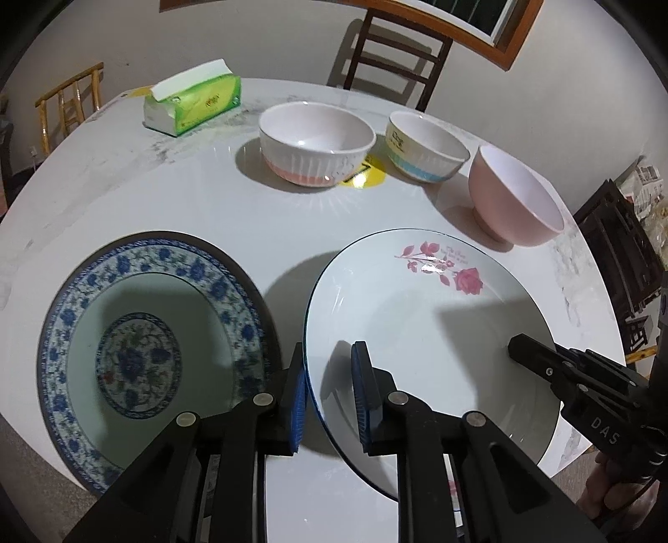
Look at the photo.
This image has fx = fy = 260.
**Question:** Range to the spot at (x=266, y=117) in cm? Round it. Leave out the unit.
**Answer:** 21

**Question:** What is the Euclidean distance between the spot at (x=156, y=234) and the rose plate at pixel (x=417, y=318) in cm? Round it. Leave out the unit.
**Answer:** 19

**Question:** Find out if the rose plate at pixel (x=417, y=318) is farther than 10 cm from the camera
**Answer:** yes

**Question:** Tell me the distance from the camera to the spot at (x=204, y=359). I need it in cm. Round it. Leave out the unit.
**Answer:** 14

